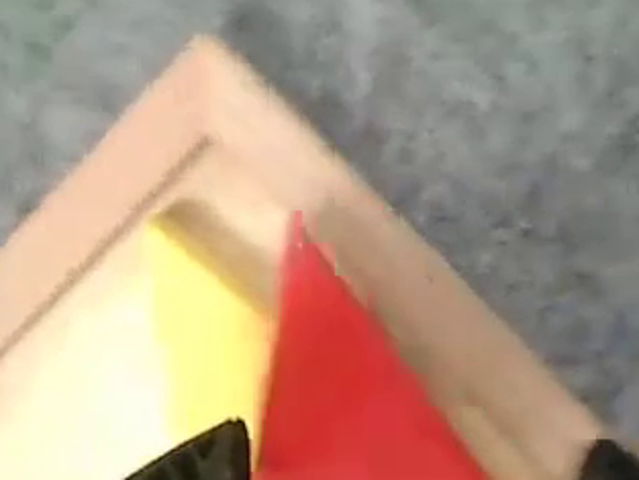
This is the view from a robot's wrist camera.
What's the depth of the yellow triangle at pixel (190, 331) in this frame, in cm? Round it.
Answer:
The camera is 13 cm from the yellow triangle at pixel (190, 331).
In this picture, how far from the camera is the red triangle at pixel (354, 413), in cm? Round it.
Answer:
Depth: 12 cm.
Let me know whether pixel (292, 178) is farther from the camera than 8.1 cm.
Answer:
Yes.
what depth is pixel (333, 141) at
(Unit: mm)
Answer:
Roughly 133 mm from the viewpoint.
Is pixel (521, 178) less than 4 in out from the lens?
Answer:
No.
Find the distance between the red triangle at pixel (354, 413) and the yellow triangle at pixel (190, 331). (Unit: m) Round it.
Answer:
Roughly 0.03 m in a straight line.
